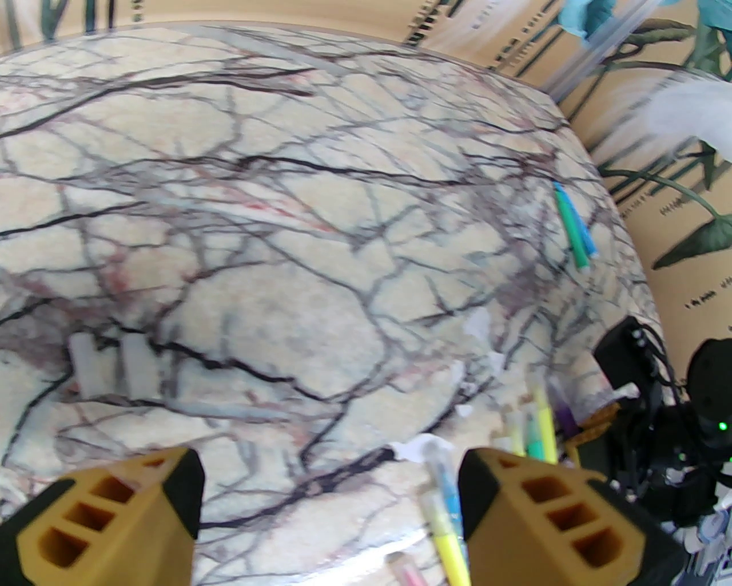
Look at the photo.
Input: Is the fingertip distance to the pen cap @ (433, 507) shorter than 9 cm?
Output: No.
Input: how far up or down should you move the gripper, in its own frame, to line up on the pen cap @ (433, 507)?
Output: Down 15.5 cm.
